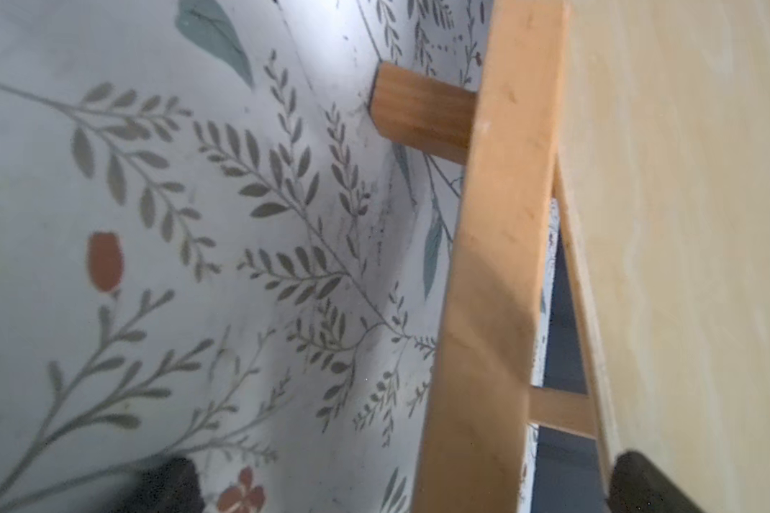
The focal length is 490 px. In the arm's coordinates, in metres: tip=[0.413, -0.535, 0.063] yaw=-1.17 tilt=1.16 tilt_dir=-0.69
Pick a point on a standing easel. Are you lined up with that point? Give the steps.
Standing easel: at (503, 260)
Going straight down, the gripper lands at: (249, 435)
Gap right in the image ≈ 0.024 m
Gap up in the image ≈ 0.039 m
Image right, in the arm's axes = (cos(yaw), sin(yaw)) = (cos(-1.17), sin(-1.17)) = (0.390, -0.921)
Image up, in the arm's axes = (-sin(yaw), cos(yaw)) = (0.921, 0.390)
Move = gap right · image right + gap up · image up = 0.024 · (0.390, -0.921) + 0.039 · (0.921, 0.390) = (0.045, -0.007) m
Target = tip + move = (0.413, -0.535) + (0.045, -0.007) = (0.458, -0.542) m
Distance to move = √(0.045² + (-0.007)²) = 0.046 m
Lined up (within 0.02 m)? 0.046 ≥ 0.02, so no
